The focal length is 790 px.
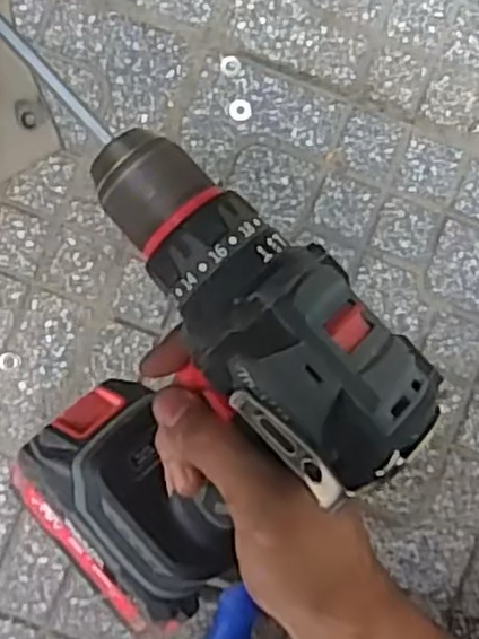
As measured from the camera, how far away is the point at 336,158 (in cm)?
52.0

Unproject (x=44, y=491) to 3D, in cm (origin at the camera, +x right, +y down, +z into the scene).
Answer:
(-10.0, 8.5, 43.0)

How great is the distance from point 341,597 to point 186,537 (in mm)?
87

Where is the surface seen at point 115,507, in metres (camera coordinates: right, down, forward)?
(-0.058, 0.085, 0.394)

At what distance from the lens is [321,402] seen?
27.6cm

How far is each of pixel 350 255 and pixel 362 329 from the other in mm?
256

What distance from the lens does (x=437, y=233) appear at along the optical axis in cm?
52.9

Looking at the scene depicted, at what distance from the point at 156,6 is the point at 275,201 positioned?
0.507ft

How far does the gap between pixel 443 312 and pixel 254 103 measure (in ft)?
0.629

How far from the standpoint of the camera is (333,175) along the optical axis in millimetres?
522

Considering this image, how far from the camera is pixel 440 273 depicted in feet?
1.754

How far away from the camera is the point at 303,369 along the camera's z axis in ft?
0.906

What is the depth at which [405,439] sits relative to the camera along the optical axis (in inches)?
10.82

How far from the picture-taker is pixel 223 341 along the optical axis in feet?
0.931

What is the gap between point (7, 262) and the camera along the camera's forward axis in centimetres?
53.2

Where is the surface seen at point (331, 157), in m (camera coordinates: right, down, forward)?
(0.063, -0.111, 0.520)

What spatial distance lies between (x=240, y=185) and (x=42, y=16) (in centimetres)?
17.5
